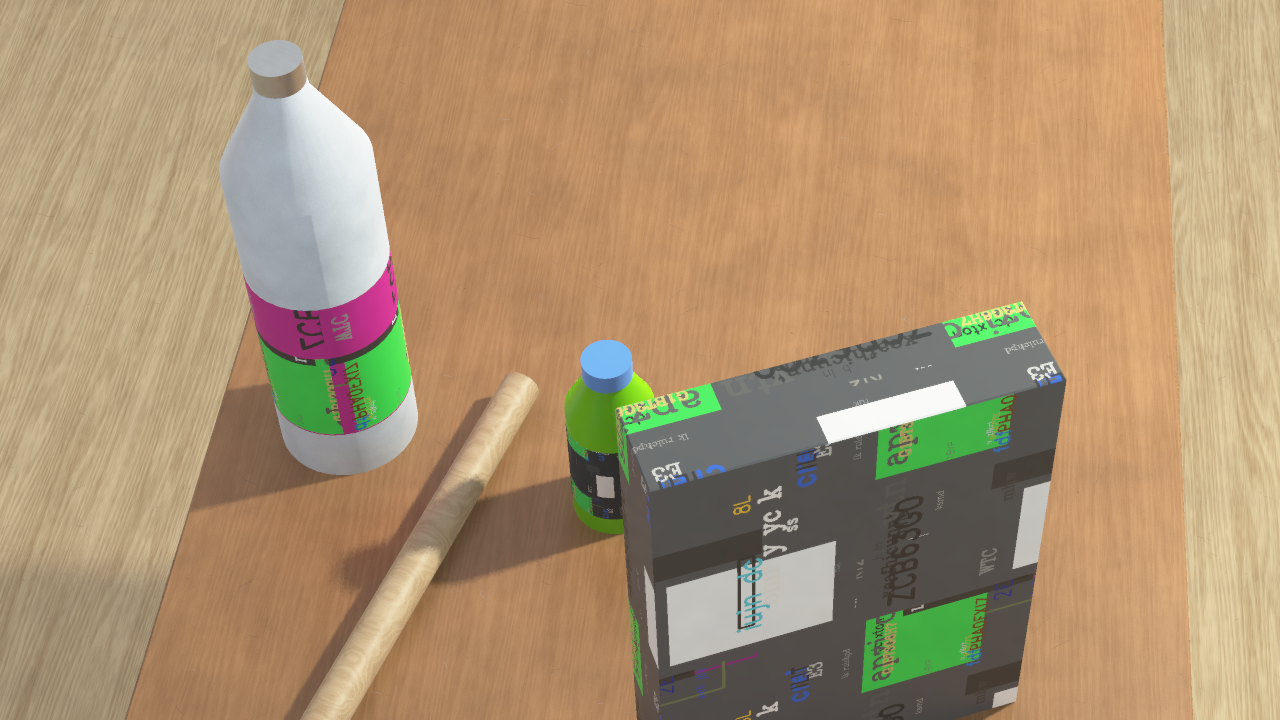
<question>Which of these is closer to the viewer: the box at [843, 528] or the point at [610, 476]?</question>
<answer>the box at [843, 528]</answer>
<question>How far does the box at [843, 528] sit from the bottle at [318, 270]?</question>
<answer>36 cm</answer>
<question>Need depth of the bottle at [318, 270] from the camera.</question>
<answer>132 cm</answer>
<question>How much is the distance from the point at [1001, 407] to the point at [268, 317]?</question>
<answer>47 cm</answer>
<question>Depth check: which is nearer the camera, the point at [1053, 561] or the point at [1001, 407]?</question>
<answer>the point at [1001, 407]</answer>
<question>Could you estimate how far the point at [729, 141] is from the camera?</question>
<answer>165 cm</answer>
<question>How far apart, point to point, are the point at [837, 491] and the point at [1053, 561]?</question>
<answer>32 cm</answer>
